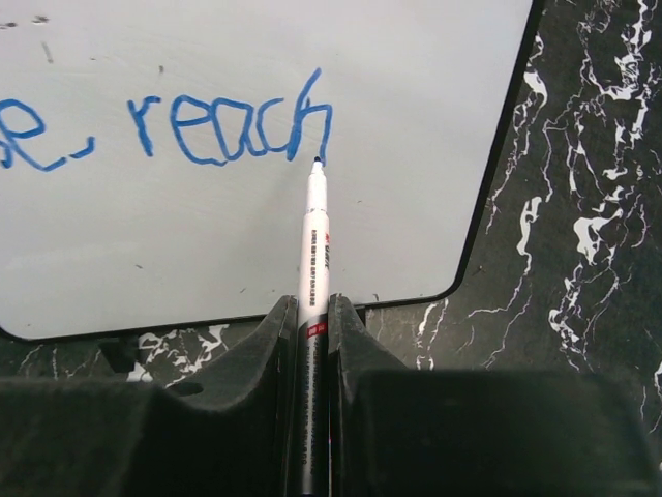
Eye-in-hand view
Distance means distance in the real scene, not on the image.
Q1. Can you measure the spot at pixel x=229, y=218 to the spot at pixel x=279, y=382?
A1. 0.157 metres

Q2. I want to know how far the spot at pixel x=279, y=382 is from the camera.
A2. 0.096 metres

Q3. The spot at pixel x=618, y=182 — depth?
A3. 0.378 metres

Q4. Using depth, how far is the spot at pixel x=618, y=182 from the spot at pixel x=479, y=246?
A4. 0.141 metres

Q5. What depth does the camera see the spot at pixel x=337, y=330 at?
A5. 0.109 metres

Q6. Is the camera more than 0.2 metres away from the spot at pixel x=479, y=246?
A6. yes

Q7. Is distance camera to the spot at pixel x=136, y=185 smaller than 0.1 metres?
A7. no

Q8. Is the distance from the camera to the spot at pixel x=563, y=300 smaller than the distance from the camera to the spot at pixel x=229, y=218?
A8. no

